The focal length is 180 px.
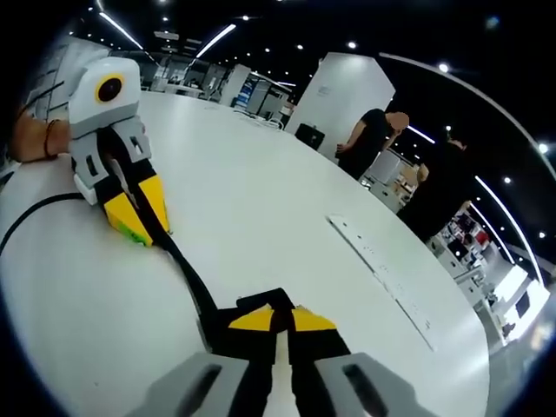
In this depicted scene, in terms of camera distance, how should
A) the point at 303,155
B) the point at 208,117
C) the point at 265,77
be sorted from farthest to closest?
the point at 265,77 > the point at 303,155 > the point at 208,117

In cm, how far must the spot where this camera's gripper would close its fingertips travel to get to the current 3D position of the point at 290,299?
2.0

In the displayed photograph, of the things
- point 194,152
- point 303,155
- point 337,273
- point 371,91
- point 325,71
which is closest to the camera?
point 337,273

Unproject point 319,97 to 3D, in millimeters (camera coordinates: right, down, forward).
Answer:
(607, -1926, 2349)

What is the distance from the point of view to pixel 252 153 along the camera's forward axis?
1.382 feet

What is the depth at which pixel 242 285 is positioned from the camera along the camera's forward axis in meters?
0.136

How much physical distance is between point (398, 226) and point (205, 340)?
675mm

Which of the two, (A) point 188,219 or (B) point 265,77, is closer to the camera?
(A) point 188,219

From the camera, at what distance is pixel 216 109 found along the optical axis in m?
0.869

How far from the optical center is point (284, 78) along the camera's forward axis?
4258 millimetres

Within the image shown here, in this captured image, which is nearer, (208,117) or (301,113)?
(208,117)

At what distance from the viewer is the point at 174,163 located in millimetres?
228

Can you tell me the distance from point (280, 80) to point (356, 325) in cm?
607.3

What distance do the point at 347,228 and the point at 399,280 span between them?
0.435ft

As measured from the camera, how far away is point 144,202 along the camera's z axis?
0.370ft

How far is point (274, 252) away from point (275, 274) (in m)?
0.029

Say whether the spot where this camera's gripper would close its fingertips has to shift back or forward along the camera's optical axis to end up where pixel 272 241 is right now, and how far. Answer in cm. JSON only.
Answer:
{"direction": "forward", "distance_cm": 6.8}

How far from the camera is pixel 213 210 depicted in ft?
0.624

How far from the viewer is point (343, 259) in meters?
0.230

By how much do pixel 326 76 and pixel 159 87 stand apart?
4.754 m

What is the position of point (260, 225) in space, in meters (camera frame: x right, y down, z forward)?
(-0.023, 0.005, 0.208)

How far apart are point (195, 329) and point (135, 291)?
0.157ft

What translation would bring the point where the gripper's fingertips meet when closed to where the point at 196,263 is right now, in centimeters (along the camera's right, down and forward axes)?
(-7.7, -2.2, 0.3)

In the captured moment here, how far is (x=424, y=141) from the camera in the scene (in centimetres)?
351.7

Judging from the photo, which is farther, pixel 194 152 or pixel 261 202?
pixel 194 152

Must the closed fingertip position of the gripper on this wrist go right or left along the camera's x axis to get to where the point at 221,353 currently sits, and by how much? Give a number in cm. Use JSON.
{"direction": "left", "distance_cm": 3.5}

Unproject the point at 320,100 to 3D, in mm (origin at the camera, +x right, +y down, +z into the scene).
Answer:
(614, -1865, 2341)
